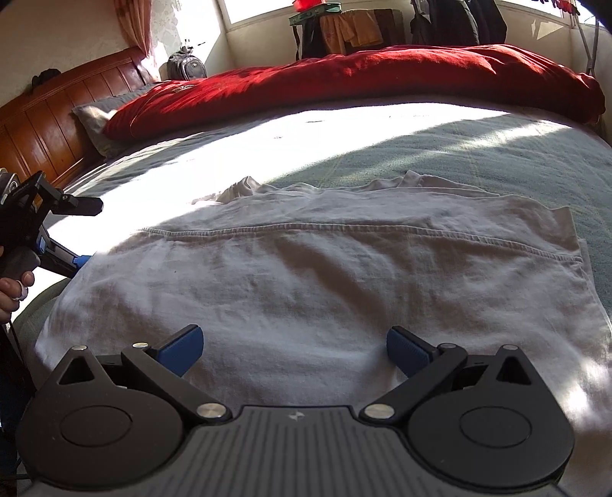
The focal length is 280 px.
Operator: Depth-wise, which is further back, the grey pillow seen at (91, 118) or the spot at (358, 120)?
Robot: The grey pillow seen at (91, 118) is farther.
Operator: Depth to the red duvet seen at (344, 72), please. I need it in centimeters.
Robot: Roughly 57.9 centimeters.
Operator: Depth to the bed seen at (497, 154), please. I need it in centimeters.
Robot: Approximately 28.1 centimeters.
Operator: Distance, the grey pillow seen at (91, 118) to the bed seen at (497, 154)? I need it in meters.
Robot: About 1.493 meters apart.
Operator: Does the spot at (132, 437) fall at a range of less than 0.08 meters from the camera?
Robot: yes
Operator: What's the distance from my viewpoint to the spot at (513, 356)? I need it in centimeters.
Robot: Somewhere near 7.0 centimeters.
